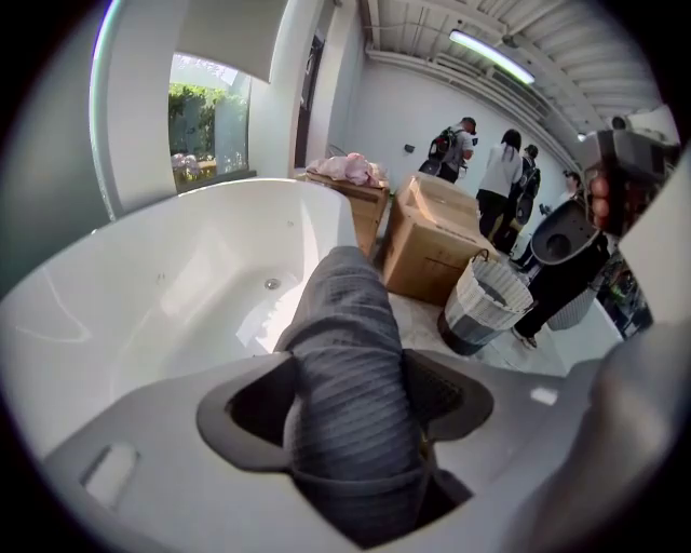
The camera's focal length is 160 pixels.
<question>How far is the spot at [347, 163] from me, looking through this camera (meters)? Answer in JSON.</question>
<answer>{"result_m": 0.730}</answer>
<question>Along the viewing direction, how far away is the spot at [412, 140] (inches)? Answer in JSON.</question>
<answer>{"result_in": 90.1}</answer>
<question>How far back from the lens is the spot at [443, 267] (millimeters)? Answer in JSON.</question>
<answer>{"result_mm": 775}</answer>
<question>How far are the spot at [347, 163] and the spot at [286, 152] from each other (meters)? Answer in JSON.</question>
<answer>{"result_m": 0.524}</answer>
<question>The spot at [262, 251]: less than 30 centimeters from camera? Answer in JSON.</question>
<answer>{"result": false}</answer>
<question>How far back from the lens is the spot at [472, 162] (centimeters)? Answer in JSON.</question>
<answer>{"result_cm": 224.7}</answer>
